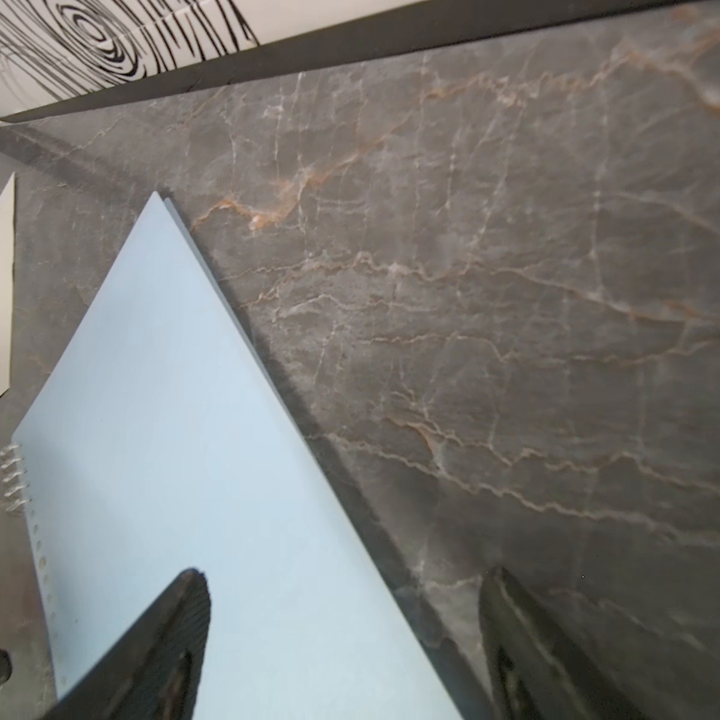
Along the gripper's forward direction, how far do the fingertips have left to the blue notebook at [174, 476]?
71 millimetres.
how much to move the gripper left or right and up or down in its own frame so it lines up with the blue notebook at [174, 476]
Left 74 millimetres, down 32 millimetres.
